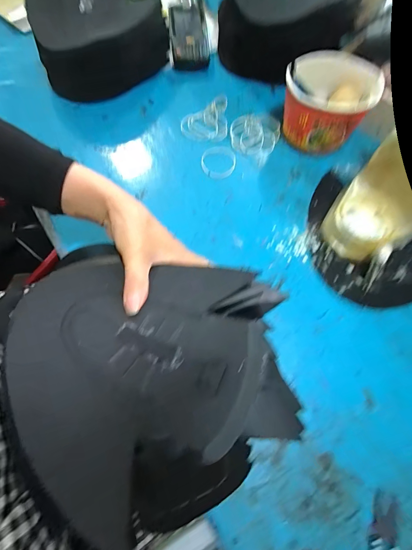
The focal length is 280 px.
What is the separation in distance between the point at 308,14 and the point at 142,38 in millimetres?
256

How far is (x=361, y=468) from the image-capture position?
0.271m

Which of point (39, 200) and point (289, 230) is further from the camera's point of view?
point (289, 230)

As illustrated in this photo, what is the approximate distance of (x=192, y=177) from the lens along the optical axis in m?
0.409

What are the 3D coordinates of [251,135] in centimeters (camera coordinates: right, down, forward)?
(7.1, -22.0, 44.0)

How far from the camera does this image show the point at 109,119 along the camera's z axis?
1.469 ft

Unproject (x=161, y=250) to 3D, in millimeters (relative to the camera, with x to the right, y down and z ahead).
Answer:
(-42, -23, 263)

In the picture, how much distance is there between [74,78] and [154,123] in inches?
6.13

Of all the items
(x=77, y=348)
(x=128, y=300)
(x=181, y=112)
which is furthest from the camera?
(x=181, y=112)

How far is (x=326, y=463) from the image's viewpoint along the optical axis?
272 mm

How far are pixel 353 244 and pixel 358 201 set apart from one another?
0.061m

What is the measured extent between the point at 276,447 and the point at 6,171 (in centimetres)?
37.2

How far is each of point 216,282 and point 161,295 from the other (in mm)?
49

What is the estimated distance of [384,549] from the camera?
0.804 ft

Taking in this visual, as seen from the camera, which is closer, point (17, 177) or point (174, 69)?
point (17, 177)

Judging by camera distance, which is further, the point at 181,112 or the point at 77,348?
the point at 181,112

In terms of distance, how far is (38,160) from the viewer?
0.258m

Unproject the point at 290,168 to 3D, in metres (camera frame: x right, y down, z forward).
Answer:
(0.128, -0.161, 0.420)

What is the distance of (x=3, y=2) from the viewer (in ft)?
2.100

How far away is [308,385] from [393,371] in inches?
3.86

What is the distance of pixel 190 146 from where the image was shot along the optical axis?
17.11 inches

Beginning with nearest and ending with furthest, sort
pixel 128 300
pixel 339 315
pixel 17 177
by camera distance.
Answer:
pixel 128 300, pixel 17 177, pixel 339 315

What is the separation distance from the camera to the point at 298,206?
1.286 ft
